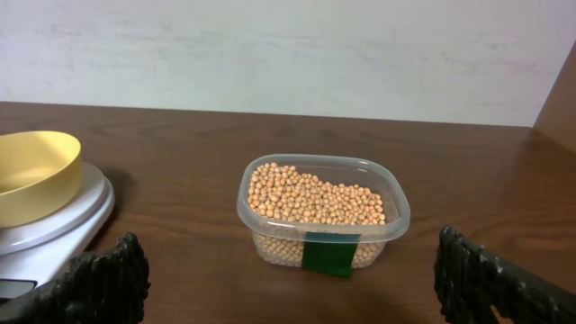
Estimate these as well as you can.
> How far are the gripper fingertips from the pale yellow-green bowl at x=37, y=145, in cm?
35.8cm
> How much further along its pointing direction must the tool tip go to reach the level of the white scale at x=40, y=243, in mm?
137mm
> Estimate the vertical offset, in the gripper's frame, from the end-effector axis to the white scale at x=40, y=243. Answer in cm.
down 10.9cm
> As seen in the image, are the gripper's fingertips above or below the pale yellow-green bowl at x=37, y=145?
below
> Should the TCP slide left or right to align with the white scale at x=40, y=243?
left
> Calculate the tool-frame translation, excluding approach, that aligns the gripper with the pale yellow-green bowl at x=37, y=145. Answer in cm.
left 27.5cm and down 4.6cm
